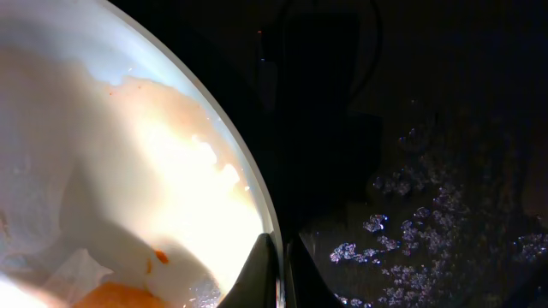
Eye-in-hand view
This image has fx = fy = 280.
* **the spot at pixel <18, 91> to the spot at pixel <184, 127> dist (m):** 0.065
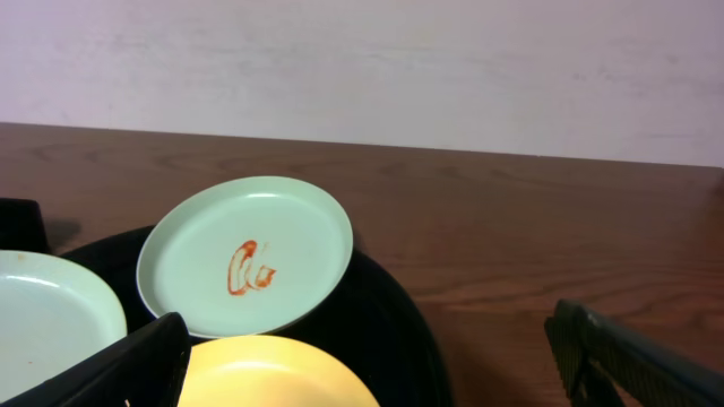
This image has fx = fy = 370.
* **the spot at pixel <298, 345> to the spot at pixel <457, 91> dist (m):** 0.462
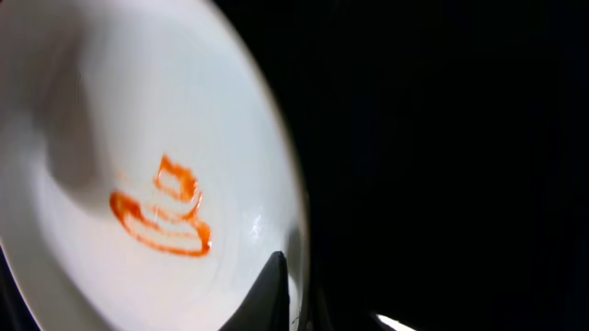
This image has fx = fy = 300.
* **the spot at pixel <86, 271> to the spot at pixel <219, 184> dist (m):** 0.101
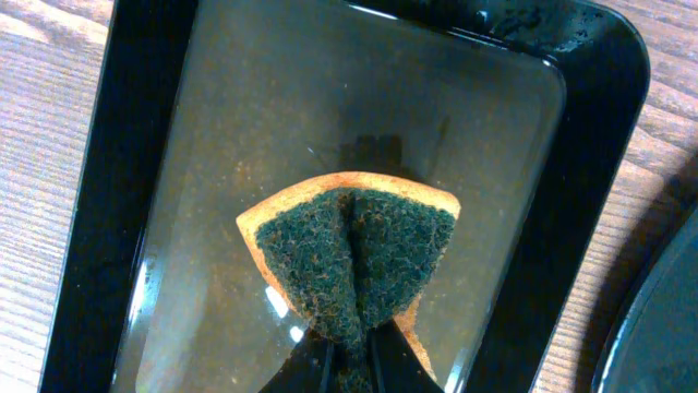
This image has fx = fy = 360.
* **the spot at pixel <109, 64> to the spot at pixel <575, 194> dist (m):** 0.181
